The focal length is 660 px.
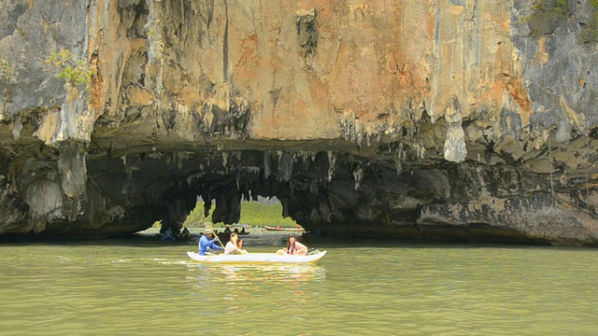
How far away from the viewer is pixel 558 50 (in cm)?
2219

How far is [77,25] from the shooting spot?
2080 centimetres

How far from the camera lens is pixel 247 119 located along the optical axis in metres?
23.2

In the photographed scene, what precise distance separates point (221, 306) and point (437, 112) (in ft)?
47.6

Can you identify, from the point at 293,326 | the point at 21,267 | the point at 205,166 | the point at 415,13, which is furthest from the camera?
the point at 205,166

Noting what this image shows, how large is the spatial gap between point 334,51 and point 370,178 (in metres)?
11.0

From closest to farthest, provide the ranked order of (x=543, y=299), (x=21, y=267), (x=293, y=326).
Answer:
(x=293, y=326), (x=543, y=299), (x=21, y=267)

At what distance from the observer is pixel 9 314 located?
914 centimetres

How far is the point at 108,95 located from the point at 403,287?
42.6 feet

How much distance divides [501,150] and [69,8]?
15.8 m

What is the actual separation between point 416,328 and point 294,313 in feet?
5.99

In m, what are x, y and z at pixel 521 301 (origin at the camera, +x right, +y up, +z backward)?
(3.53, -2.12, -10.40)

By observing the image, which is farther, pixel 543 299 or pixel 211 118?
pixel 211 118

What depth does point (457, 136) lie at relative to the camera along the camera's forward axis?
72.8 feet

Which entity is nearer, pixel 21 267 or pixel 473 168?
pixel 21 267

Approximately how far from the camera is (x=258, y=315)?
29.8 ft

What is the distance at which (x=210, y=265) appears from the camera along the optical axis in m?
17.6

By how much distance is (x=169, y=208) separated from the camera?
44.2 metres

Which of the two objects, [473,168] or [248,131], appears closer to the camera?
[248,131]

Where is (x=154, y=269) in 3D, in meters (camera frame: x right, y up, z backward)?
(-3.53, -2.48, -16.06)

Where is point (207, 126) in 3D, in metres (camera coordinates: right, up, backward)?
(-3.18, 1.45, -22.94)

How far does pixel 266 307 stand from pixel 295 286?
2.79m

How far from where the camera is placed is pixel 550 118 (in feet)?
73.7
